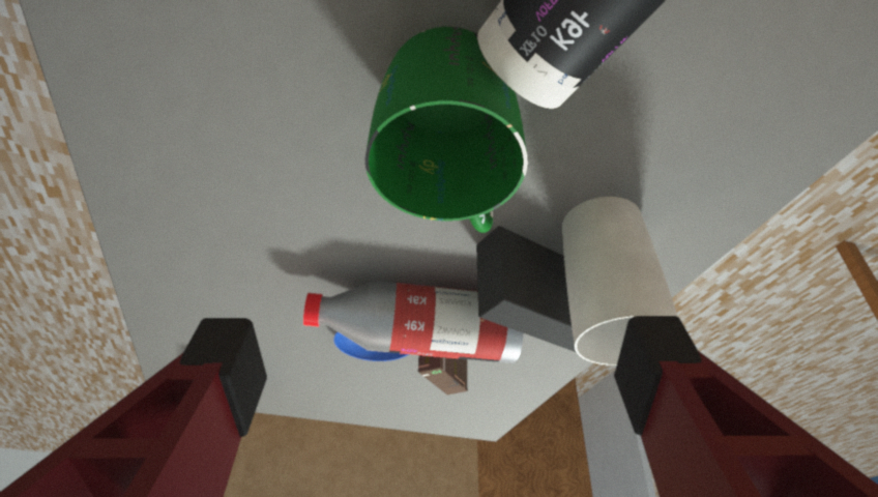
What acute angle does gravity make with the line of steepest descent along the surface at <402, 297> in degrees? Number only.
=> 4
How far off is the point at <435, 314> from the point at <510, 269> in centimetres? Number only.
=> 9.0
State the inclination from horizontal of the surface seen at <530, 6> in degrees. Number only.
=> 56
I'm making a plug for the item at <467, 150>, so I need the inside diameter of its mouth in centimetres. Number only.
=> 8.2
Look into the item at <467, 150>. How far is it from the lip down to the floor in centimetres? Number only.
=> 7.1
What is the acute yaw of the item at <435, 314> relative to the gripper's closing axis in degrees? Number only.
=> 9
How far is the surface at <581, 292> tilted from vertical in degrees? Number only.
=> 2
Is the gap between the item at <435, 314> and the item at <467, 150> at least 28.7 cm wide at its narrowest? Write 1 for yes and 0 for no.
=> 0
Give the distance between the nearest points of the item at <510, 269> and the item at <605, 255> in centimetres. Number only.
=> 1.3
